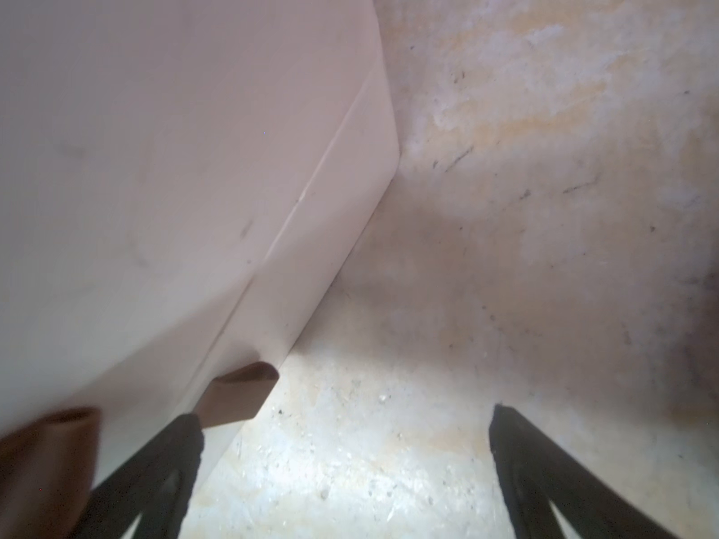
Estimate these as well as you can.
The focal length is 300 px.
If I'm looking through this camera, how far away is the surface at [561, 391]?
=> 14.0 centimetres
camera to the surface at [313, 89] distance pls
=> 8.0 centimetres
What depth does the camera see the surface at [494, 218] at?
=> 15.1 centimetres
